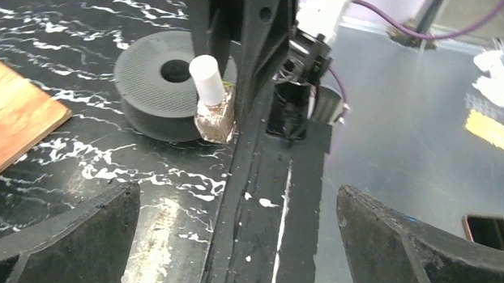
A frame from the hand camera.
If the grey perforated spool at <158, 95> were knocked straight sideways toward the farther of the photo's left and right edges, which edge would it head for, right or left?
right
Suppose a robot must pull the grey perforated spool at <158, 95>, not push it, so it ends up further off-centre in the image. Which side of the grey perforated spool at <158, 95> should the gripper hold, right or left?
left
